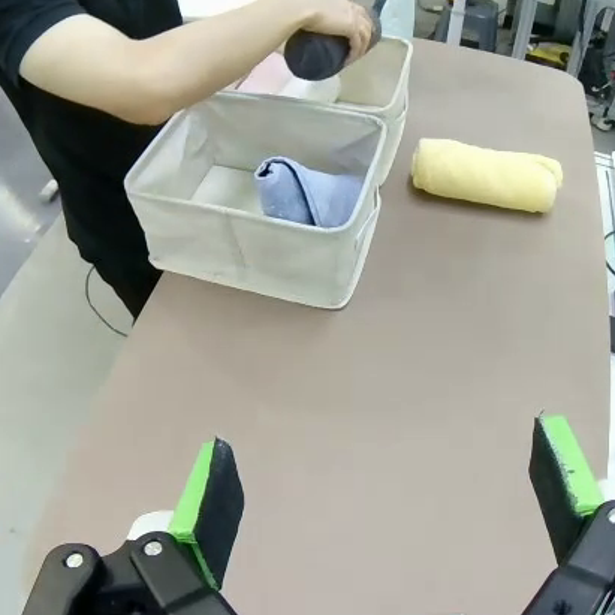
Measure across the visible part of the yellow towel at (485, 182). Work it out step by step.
Actual span ≈ 7.7 cm
Endpoints: (482, 202), (491, 150)
Apparent span = √((491 - 482)² + (202 - 150)²) = 53 px
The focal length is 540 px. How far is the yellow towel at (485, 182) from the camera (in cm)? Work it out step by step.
Distance from the camera = focal length × actual span / apparent span = 540 × 7.7 / 53 = 78.5 cm
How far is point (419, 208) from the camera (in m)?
0.78
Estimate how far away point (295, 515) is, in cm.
52.1
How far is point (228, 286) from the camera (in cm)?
68.8
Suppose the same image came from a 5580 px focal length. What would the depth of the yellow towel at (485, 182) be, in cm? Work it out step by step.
Distance from the camera = focal length × actual span / apparent span = 5580 × 7.7 / 53 = 810.7 cm
